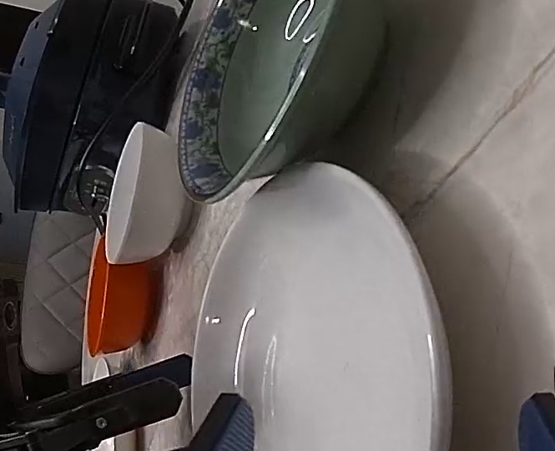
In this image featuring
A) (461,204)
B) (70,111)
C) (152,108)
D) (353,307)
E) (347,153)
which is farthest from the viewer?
(152,108)

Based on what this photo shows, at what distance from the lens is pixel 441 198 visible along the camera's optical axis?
16.2 centimetres

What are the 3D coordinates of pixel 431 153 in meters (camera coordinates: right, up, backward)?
(0.052, 0.026, -0.170)

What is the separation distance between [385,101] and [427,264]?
74 millimetres

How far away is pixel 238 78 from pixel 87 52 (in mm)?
298

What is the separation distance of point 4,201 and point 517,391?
137.11 inches

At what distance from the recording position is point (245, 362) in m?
0.261

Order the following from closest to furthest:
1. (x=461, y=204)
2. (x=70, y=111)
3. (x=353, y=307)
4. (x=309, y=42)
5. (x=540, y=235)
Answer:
(x=540, y=235) < (x=461, y=204) < (x=353, y=307) < (x=309, y=42) < (x=70, y=111)

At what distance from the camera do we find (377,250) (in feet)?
0.603

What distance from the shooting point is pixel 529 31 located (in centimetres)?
13.9

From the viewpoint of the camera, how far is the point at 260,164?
0.583ft

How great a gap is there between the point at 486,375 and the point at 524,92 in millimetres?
86

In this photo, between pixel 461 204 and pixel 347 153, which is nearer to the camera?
pixel 461 204

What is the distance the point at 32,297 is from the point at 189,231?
108.0cm

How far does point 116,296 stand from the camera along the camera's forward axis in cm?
40.5

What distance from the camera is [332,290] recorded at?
0.205 meters

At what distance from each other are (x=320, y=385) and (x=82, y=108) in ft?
1.329

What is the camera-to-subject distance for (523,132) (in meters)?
0.135

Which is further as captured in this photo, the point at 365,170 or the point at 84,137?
the point at 84,137

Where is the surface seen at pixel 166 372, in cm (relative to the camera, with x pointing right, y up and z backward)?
(-6.9, -8.6, -29.5)

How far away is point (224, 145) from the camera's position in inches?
10.05

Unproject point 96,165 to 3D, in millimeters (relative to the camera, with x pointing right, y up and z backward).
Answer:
(-205, 68, -547)
